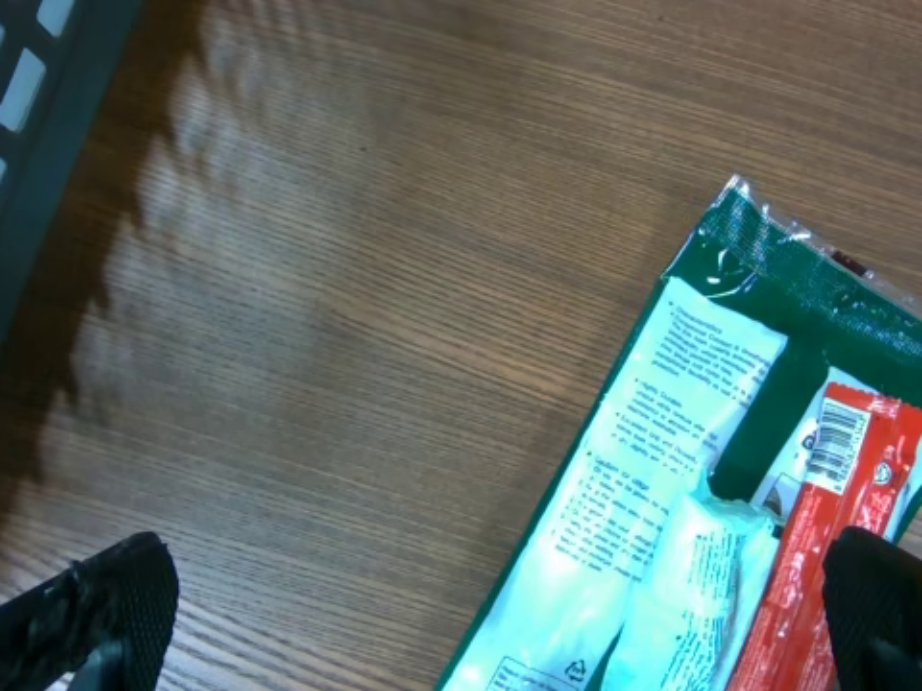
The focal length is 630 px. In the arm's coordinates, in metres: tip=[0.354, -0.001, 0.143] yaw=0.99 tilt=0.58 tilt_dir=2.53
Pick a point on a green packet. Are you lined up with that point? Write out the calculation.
Green packet: at (775, 319)
Spot straight below the gripper: (493, 481)
Gap right in the image: about 0.111 m
Gap up in the image: about 0.064 m
Image right, in the arm's axes = (cos(yaw), sin(yaw)) = (cos(0.99), sin(0.99)) = (0.549, 0.836)
Image up, in the arm's axes = (-sin(yaw), cos(yaw)) = (-0.836, 0.549)
Move = gap right * image right + gap up * image up = 0.111 * (0.549, 0.836) + 0.064 * (-0.836, 0.549) = (0.007, 0.128) m
Target = tip + move = (0.354, -0.001) + (0.007, 0.128) = (0.361, 0.127) m
Distance to move = sqrt(0.007^2 + 0.128^2) = 0.128 m
Lined up (within 0.02 m)? 0.128 >= 0.02, so no
